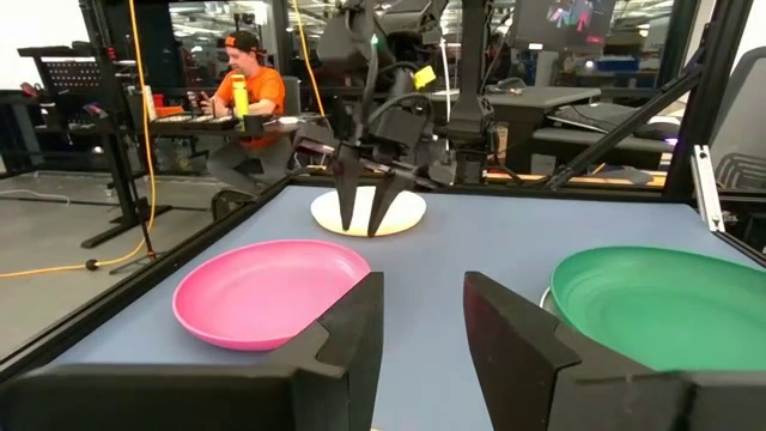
Relative to the end effector, the pink plate located at [256, 293] falls on the left.
Measured sideways from the fingers, the position of the translucent green plate located at [668, 304] is 270mm right.
In the gripper's forward direction, the gap from the tips to the translucent green plate located at [668, 304] measures 234mm.
The forward offset of the pink plate located at [256, 293] from the gripper's fingertips along the approach axis is 268mm.
On the wrist cam picture, the translucent green plate located at [668, 304] is away from where the fingers aim, vertically, by 154mm down.
